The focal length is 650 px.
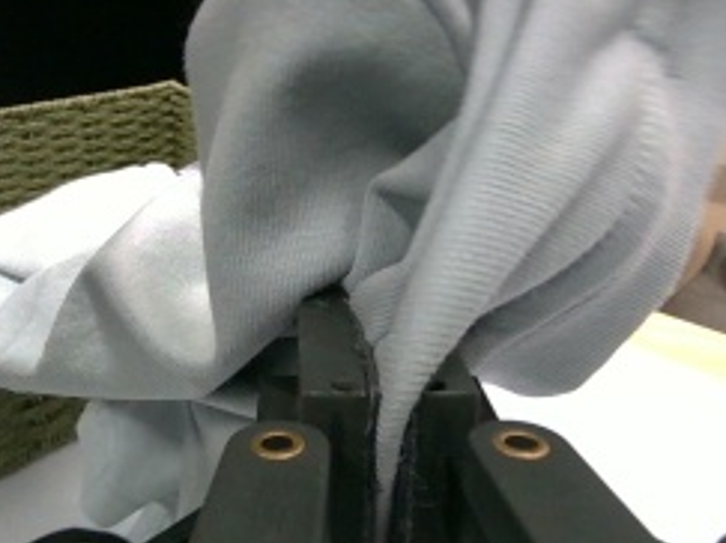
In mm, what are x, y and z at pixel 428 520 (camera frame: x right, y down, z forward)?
(8, 32, 83)

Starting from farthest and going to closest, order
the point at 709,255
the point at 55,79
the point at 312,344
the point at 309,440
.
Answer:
the point at 709,255, the point at 55,79, the point at 312,344, the point at 309,440

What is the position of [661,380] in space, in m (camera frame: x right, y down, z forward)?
(0.170, 0.063, 0.384)

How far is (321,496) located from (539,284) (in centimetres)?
4.9

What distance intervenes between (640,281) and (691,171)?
17mm

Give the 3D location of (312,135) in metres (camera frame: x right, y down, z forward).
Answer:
(-0.008, -0.021, 0.103)

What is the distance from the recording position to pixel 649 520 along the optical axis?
289mm

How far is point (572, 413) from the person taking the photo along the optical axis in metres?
0.355

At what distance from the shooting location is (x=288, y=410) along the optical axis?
0.299ft

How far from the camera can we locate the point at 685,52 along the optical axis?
0.293 feet

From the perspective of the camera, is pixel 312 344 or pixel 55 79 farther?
pixel 55 79

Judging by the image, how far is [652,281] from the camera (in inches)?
3.91

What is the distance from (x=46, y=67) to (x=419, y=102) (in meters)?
1.115

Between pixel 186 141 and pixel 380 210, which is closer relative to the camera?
pixel 380 210

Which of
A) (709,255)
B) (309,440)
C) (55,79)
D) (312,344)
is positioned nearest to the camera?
(309,440)

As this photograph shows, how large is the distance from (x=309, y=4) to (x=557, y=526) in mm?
76

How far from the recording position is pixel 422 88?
0.097 metres

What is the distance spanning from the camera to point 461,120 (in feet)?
0.280

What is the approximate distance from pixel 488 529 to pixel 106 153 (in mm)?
543

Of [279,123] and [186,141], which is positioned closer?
[279,123]

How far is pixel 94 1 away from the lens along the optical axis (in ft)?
3.554

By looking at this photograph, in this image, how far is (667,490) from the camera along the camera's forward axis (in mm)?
305

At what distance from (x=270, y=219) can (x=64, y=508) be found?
0.777 ft
